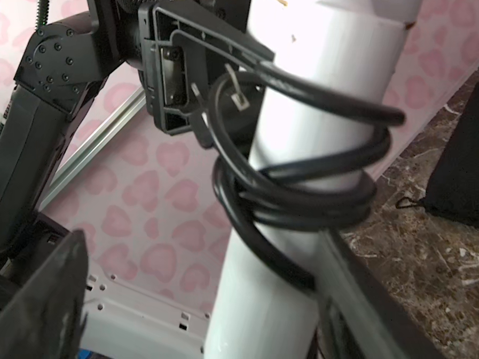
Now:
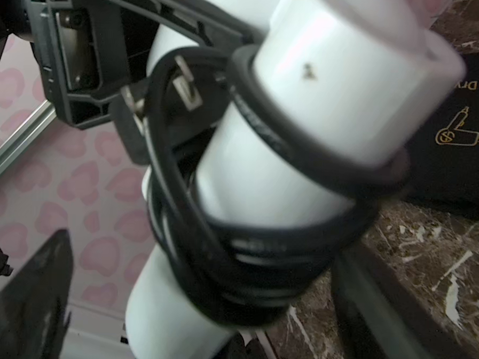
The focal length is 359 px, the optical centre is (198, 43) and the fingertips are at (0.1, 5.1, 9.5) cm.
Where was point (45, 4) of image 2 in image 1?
[154, 42]
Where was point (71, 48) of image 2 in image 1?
[169, 74]
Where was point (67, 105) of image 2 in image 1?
[162, 116]
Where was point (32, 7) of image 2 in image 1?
[145, 44]
